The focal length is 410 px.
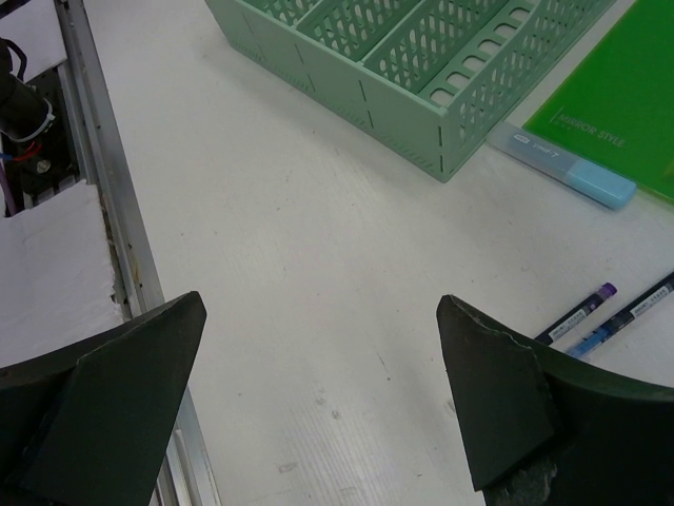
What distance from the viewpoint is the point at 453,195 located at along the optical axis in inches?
13.80

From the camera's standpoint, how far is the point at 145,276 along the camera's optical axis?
40.6 centimetres

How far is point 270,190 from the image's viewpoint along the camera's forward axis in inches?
15.83

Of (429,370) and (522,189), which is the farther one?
(522,189)

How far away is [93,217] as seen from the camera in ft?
1.47

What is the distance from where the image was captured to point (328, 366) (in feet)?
1.06

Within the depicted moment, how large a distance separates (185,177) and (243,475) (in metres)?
0.29

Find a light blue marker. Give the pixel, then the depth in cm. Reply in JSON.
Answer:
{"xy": [563, 162], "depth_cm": 32.0}

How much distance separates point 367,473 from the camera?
289mm

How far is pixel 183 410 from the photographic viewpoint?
0.34 meters

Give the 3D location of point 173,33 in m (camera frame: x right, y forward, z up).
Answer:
(-0.216, 0.538, 0.297)

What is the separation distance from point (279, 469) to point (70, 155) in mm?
441

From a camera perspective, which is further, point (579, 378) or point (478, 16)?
point (478, 16)

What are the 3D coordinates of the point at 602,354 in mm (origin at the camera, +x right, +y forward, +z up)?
(181, 279, -65)

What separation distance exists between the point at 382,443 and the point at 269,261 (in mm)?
178

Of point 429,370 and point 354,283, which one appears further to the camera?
point 354,283

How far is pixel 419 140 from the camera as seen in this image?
1.079ft

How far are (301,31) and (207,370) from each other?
0.30 meters
